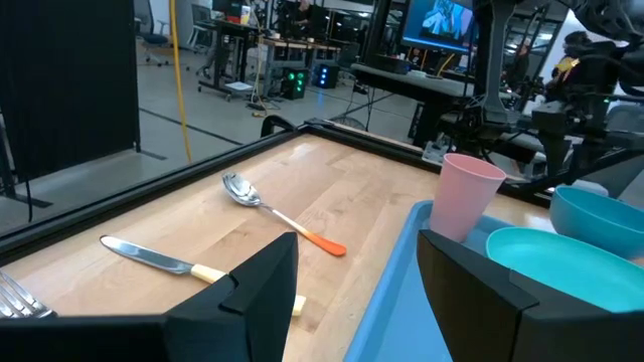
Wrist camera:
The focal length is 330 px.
TCP lateral offset to the yellow-handled knife @ <122, 246>: left by 20 cm
the silver metal fork @ <21, 306> from gripper fingertips: 27 cm
sideways move to the orange-handled spoon @ <239, 189>: left by 13 cm
end effector to the orange-handled spoon @ <239, 189> axial: 31 cm
the cup @ <470, 180> offset from fingertips along pointing direction: 29 cm
